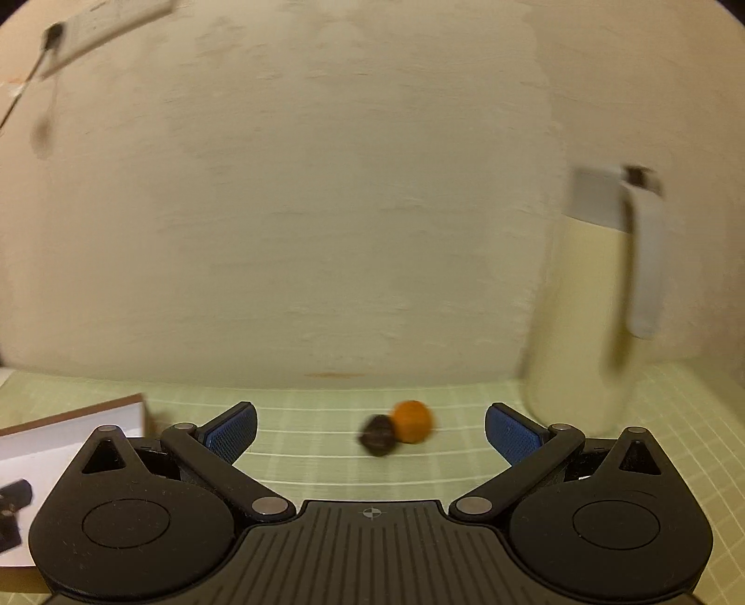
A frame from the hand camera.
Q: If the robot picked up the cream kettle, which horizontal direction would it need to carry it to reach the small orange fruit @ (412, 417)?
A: left
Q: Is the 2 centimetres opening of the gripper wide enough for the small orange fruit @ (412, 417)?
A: no
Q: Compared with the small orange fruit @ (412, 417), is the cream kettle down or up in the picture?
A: up
